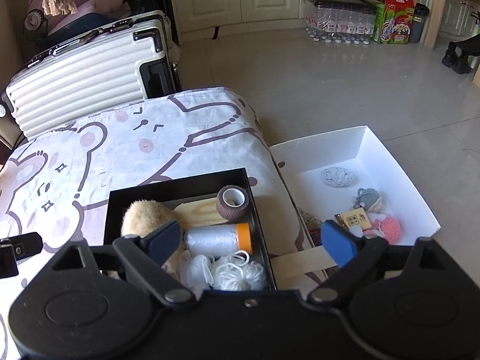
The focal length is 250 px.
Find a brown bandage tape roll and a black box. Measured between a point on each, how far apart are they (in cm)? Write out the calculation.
Brown bandage tape roll: pixel (232, 203), depth ≈ 34.4 cm
Black box: pixel (172, 193), depth ≈ 34.2 cm
Difference in the image plane ≈ 8.6 cm
Depth difference = 34.4 − 34.2 = 0.2 cm
Distance = √(difference in the image plane² + depth difference²) = √(8.6² + 0.2²) = 8.6 cm
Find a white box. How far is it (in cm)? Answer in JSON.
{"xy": [353, 149], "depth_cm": 62.0}
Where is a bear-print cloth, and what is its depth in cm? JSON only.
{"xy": [54, 187], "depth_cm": 40.6}
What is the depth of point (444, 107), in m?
0.846
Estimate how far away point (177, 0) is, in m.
1.076
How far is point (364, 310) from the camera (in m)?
0.048
